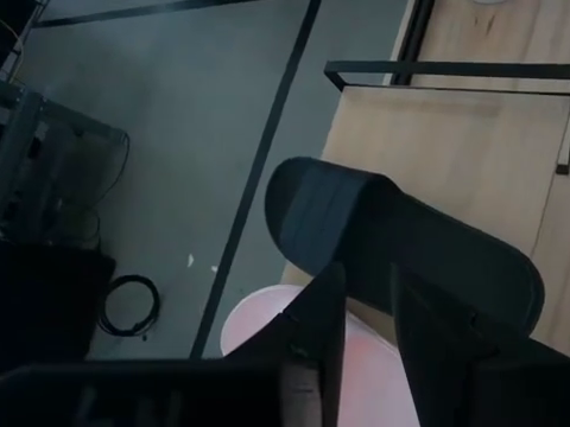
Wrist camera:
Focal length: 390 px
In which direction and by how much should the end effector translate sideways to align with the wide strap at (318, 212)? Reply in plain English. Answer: 0.9 in to the left, more or less.
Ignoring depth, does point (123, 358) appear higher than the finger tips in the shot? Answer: No.
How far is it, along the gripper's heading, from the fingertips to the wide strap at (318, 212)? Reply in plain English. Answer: Approx. 7.4 in.
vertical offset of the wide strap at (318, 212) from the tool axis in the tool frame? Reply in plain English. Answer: It's 1.8 in down in the gripper's frame.
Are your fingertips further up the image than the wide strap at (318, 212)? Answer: No.
